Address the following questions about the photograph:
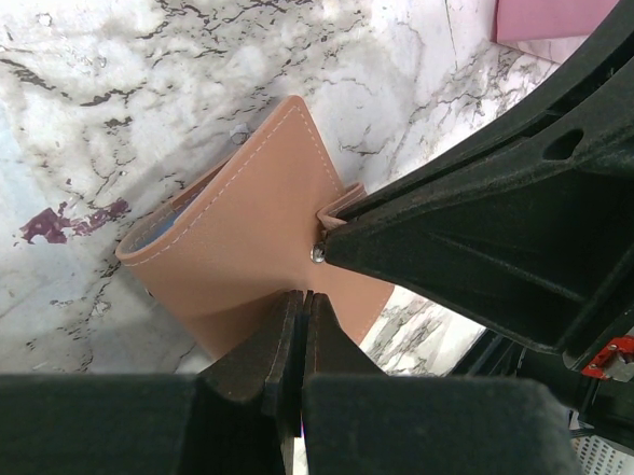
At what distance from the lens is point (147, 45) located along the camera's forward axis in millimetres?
112

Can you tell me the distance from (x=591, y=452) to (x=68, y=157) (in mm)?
925

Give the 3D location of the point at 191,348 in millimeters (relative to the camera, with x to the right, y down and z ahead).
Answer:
(-42, 37, 142)

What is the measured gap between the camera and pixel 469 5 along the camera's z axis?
21.8cm

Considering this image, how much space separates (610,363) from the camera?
11.3cm

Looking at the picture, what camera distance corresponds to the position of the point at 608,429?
321mm

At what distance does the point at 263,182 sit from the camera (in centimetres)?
13.0

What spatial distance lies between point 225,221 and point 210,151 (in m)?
0.025

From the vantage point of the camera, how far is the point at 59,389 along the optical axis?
33mm

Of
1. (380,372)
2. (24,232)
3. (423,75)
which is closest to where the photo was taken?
(380,372)

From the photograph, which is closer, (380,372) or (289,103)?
(380,372)

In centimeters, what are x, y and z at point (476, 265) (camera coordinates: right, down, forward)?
(5.0, 0.9, 13.1)

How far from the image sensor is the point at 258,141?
125 millimetres

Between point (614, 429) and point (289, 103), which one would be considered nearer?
point (289, 103)

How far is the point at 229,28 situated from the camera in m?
0.127

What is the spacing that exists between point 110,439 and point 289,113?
0.377ft

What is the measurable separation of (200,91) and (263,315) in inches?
2.88

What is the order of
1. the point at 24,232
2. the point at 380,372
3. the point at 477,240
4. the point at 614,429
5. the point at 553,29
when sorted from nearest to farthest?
the point at 380,372 < the point at 24,232 < the point at 477,240 < the point at 553,29 < the point at 614,429

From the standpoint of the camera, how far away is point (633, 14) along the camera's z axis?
97mm

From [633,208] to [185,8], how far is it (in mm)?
126

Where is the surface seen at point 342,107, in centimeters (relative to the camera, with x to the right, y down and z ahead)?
(1.0, -5.1, 16.8)

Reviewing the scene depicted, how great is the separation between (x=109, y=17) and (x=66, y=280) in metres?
0.066

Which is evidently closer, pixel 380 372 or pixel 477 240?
pixel 380 372
